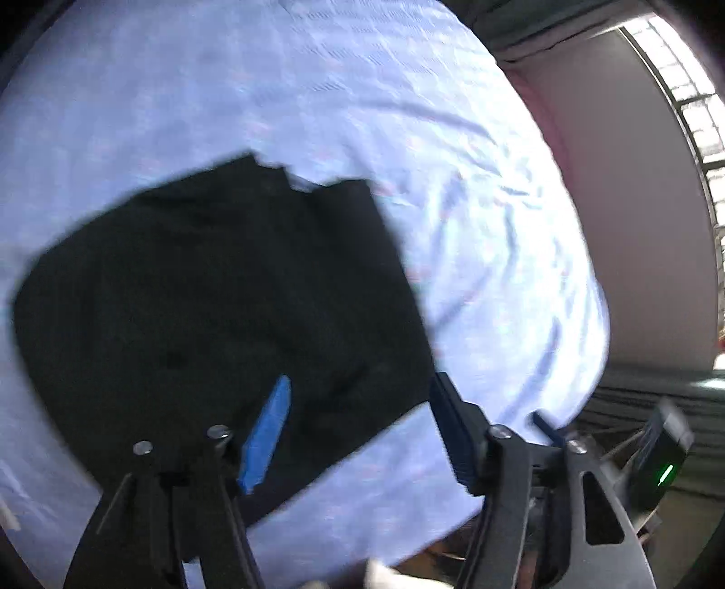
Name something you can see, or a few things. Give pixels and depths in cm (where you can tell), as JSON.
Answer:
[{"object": "blue flowered bedsheet", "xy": [317, 91], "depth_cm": 23.1}, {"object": "window", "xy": [693, 91]}, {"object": "pale wall", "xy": [644, 227]}, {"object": "black pants", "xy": [218, 308], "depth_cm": 19.7}]

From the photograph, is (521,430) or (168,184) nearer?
(168,184)

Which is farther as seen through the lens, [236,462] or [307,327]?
[307,327]

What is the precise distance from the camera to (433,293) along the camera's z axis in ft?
0.87

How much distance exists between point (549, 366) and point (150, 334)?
0.48 metres

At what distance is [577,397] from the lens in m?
0.38

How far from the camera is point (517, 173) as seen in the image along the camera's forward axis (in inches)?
13.09

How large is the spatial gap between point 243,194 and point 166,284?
0.10m

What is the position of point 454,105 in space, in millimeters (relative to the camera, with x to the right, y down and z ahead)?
(131, -277, 299)

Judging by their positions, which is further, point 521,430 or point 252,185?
point 521,430

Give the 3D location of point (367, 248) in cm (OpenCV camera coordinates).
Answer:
(0.6, -5.0, 24.2)

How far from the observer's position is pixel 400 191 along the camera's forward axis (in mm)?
257

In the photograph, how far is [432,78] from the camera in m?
0.29

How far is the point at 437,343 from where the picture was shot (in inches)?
10.43

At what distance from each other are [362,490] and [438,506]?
113mm

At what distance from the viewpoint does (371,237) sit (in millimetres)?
243

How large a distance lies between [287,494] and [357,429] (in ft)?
0.31

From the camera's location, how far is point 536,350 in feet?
1.07
